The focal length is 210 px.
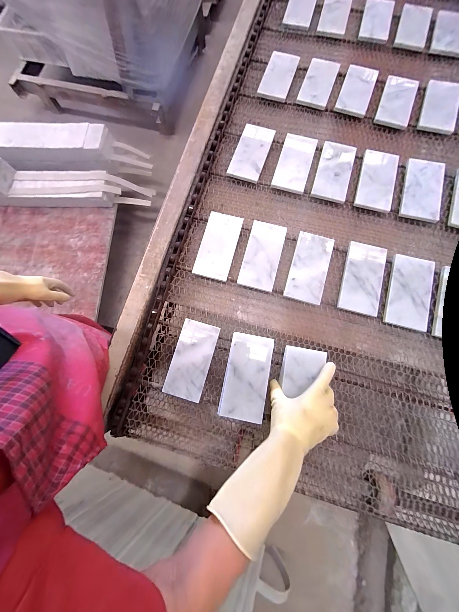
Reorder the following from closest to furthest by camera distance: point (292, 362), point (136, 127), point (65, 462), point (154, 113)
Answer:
1. point (65, 462)
2. point (292, 362)
3. point (154, 113)
4. point (136, 127)

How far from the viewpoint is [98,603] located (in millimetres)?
166

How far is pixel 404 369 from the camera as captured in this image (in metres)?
0.45

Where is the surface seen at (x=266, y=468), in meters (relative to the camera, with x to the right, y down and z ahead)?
(0.054, 0.237, 0.310)

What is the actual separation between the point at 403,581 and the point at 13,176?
118.23 inches

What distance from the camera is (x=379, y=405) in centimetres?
43.3

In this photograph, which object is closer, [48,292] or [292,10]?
[48,292]

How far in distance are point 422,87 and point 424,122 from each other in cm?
14.2

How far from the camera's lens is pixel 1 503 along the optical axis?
0.497 feet

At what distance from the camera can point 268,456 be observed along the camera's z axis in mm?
318

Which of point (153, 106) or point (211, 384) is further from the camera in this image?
point (153, 106)

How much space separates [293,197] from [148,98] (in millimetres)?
1543

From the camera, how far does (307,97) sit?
0.58 metres

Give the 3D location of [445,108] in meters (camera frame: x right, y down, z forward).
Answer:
(0.571, -0.522, 0.564)

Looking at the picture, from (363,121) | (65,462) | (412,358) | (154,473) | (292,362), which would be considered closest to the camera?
(65,462)

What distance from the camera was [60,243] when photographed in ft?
3.78

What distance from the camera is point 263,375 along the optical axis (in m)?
0.40

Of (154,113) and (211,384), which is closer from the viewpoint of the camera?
(211,384)

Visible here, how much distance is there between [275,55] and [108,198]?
0.99m

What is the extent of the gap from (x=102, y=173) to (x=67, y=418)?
52.00 inches

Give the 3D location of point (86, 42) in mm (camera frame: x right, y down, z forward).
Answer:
(-785, -1441, 1169)

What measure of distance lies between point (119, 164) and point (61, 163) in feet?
0.96

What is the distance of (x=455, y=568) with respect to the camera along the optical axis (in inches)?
39.87
